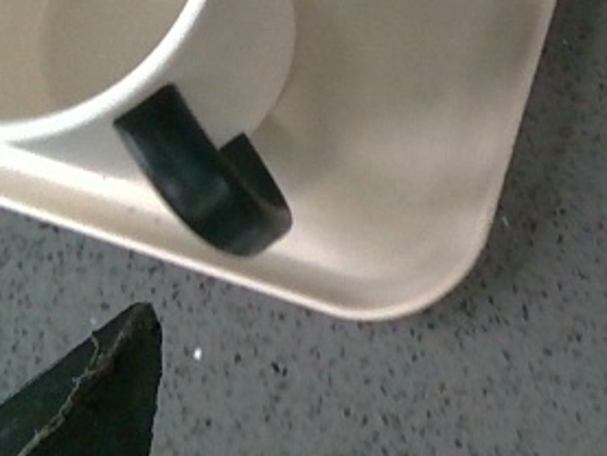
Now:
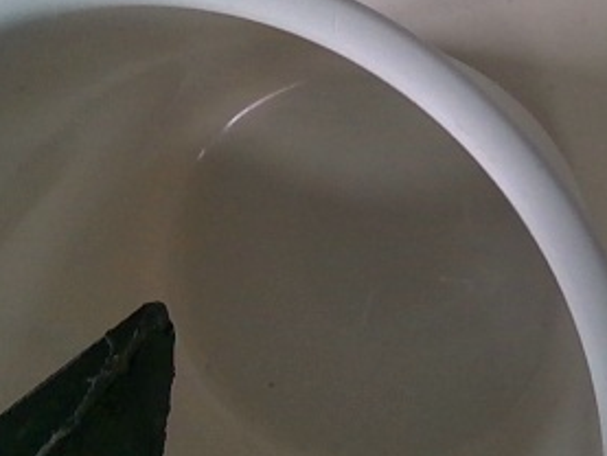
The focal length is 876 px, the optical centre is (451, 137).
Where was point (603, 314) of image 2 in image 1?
out of view
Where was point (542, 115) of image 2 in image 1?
out of view
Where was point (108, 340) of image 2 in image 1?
on the gripper
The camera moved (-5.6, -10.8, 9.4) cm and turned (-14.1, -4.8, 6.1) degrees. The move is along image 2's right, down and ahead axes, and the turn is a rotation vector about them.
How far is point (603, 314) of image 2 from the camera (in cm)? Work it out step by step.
Match in image 1: out of view, so can't triangulate
Depth by eye ≈ 6.9 cm
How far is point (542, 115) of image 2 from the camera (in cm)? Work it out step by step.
Match in image 1: out of view, so can't triangulate
Depth by eye ≈ 15.7 cm
